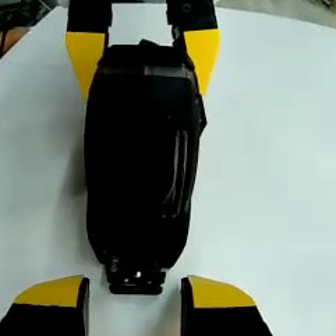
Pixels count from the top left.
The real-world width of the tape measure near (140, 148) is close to 1.8 inches.
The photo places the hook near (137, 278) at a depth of 4.8 inches.
